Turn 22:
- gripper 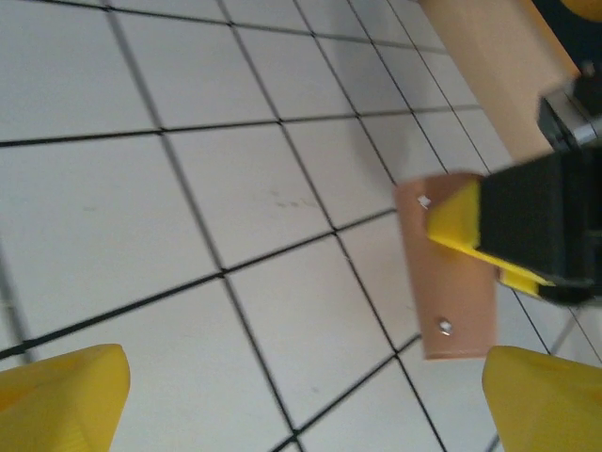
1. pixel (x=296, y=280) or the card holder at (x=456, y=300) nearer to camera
The card holder at (x=456, y=300) sits closer.
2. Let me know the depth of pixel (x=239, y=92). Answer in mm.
Roughly 290 millimeters.
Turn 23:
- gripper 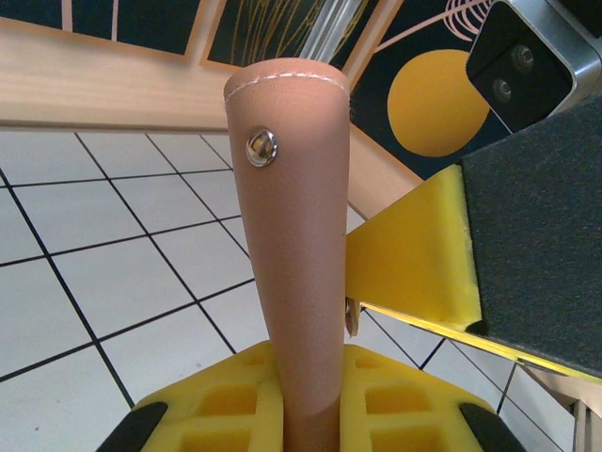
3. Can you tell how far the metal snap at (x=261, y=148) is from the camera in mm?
Somewhere near 66 millimeters.
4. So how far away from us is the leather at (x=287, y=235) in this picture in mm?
The depth is 66 millimeters.
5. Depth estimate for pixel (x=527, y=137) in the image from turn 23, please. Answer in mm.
Somewhere near 58 millimeters.
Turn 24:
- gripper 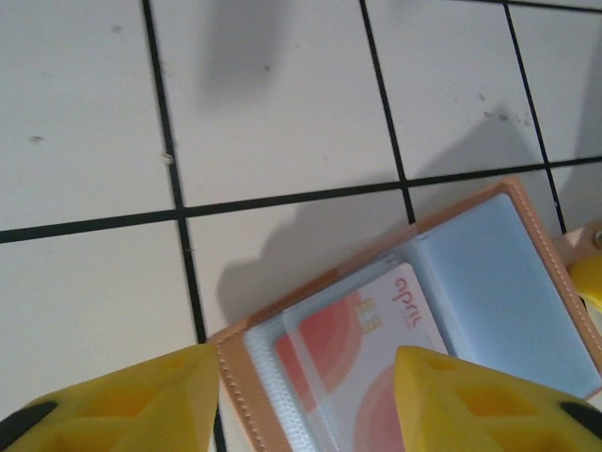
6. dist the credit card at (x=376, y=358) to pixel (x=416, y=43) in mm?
The distance is about 153 millimeters.
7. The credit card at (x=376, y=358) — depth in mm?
The credit card at (x=376, y=358) sits about 141 millimeters away.
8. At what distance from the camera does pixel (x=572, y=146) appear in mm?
218 millimeters from the camera.
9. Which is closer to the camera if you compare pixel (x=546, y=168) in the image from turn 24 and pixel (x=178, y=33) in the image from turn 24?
It's pixel (x=178, y=33) in the image from turn 24.
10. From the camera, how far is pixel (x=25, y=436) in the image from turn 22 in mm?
Its depth is about 62 millimeters.
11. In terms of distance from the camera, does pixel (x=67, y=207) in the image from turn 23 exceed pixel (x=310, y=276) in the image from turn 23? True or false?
true
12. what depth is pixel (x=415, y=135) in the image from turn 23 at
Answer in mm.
Depth: 667 millimeters.
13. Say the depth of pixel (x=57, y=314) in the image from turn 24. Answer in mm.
Its depth is about 118 millimeters.
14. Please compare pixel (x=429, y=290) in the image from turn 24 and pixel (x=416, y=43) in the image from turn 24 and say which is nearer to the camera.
Pixel (x=429, y=290) in the image from turn 24 is nearer.
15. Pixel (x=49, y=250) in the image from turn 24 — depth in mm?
Depth: 120 millimeters.
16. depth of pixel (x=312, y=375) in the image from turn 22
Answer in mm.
Close to 227 millimeters.
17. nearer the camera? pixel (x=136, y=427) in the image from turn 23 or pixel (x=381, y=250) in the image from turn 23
It looks like pixel (x=136, y=427) in the image from turn 23 is nearer.
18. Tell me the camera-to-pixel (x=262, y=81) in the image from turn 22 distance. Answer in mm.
I'd estimate 310 millimeters.
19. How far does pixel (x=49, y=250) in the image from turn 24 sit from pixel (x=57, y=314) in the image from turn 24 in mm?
My estimate is 21 millimeters.
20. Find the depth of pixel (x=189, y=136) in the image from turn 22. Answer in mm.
Depth: 248 millimeters.
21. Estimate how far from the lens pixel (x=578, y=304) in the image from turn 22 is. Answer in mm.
Its depth is about 213 millimeters.
